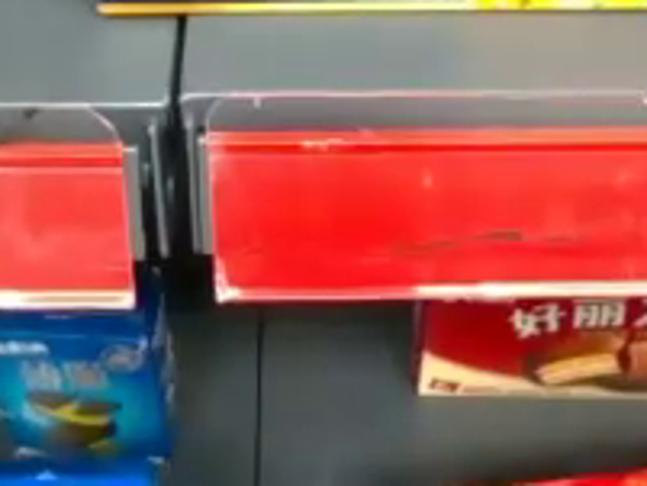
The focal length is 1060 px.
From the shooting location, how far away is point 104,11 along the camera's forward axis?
25.5 centimetres

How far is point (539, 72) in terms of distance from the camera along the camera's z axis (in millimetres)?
243

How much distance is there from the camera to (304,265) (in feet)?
0.856

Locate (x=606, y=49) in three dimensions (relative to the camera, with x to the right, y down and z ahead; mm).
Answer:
(67, -46, 249)

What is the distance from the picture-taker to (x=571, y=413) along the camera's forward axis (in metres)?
0.618

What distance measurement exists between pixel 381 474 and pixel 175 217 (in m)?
0.372

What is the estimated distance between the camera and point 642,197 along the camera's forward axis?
25.2 cm

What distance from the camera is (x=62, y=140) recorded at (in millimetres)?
243

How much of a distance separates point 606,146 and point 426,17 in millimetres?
53

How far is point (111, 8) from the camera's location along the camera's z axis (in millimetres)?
254

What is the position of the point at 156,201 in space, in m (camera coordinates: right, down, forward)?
(-0.040, -0.010, 0.254)

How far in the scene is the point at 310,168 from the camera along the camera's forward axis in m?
0.246

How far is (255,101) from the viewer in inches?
9.41

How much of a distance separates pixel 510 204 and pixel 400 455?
0.380 metres

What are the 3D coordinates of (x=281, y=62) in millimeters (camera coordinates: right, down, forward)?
(-10, -42, 246)
